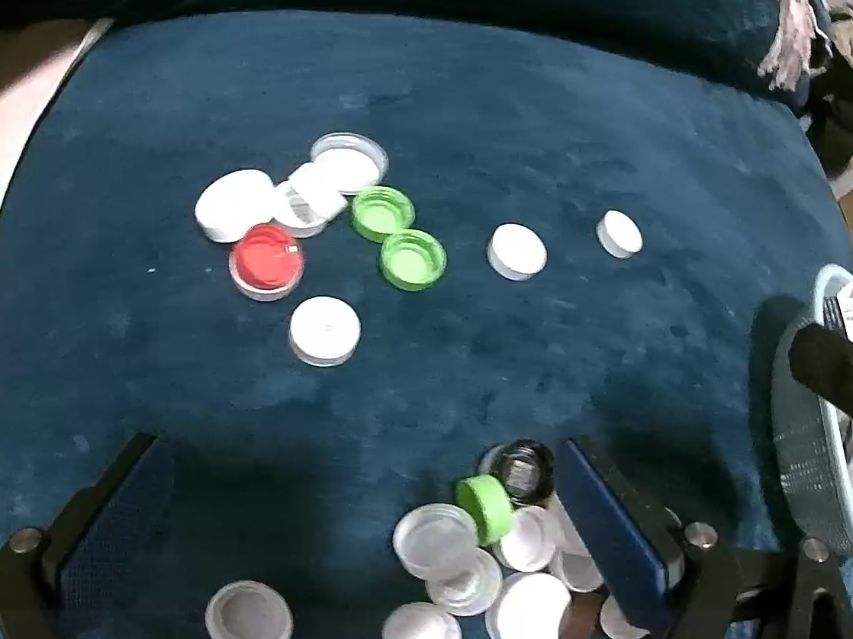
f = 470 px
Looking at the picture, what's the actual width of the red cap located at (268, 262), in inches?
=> 1.2 in
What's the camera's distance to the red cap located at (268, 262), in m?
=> 0.213 m
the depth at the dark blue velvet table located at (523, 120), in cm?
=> 33.1 cm
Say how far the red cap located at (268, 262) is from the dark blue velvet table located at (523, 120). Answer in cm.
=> 23.9 cm
